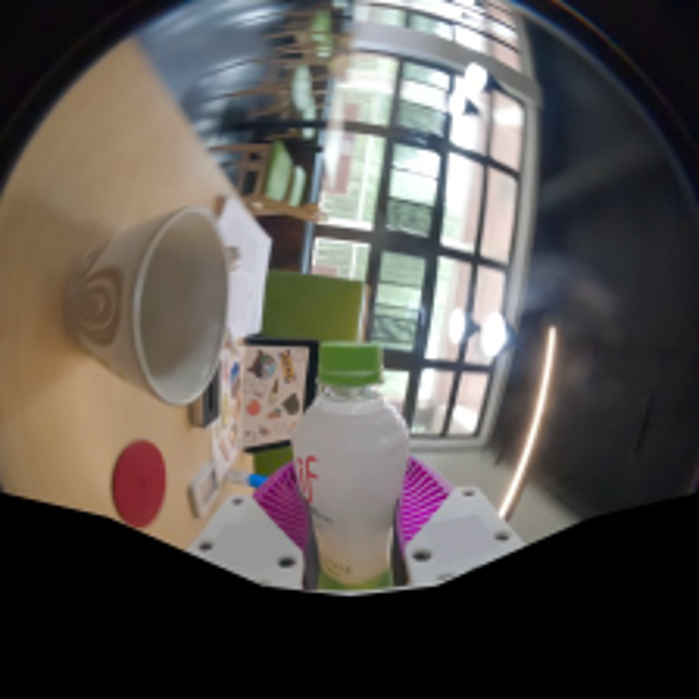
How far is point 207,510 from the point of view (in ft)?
1.020

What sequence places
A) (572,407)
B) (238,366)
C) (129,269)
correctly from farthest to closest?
1. (572,407)
2. (238,366)
3. (129,269)

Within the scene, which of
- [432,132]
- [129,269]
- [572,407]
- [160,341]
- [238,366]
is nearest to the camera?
[129,269]

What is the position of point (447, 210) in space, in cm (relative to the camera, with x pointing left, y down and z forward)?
(-115.0, -162.3, 277.7)

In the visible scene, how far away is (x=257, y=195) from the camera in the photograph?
1.497 m

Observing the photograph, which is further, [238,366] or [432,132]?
[432,132]

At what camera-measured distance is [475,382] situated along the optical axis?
3192mm

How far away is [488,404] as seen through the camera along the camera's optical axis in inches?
121.88

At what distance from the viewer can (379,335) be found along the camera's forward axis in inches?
120.29

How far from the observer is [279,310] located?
3.663ft

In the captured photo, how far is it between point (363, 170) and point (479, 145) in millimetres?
1675

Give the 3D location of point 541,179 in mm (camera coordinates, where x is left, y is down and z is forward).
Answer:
(-2608, -2305, 2426)

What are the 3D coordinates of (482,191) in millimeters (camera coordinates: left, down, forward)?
(-1656, -1965, 2712)

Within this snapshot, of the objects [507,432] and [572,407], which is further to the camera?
[507,432]

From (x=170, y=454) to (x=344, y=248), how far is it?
9.403 feet

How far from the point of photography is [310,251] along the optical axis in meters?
2.684

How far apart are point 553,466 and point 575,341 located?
50.67 inches

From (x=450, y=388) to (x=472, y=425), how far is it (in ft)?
2.299

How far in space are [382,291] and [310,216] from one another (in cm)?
132.4

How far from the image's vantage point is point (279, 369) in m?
0.566

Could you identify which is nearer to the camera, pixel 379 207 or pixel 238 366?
pixel 238 366

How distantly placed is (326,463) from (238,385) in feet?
1.472

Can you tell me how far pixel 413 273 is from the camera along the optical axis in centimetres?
293.2
